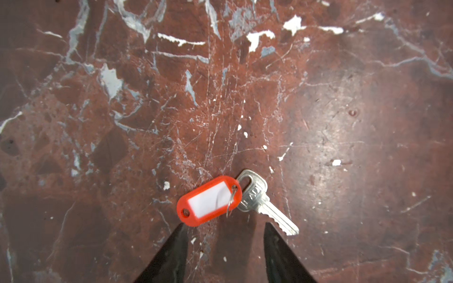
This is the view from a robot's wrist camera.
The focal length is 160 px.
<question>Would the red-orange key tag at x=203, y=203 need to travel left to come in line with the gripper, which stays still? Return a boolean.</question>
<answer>False</answer>
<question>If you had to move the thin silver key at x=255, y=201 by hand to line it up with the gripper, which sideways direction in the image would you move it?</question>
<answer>left</answer>
